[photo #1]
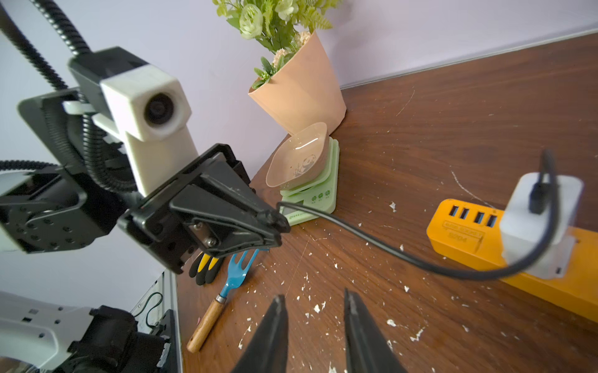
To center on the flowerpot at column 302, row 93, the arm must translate left.
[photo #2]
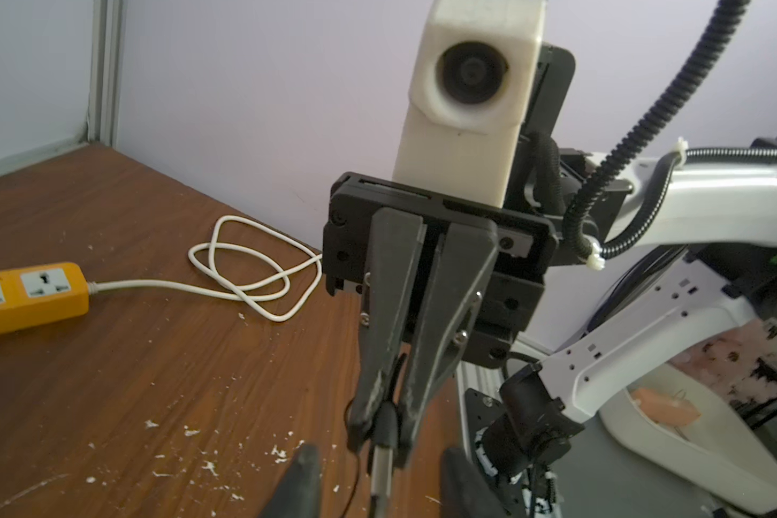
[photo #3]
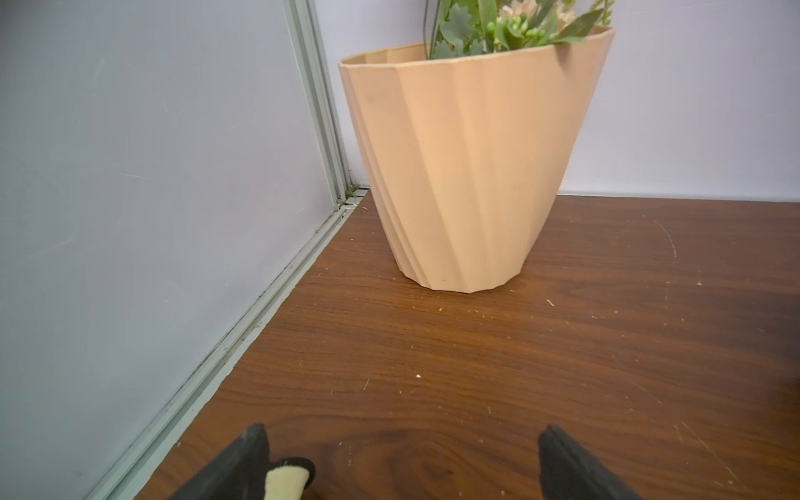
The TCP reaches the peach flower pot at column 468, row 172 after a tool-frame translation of 5 cm right, 6 cm up and 13 cm forward.
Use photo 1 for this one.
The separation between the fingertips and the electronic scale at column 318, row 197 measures 28 cm.
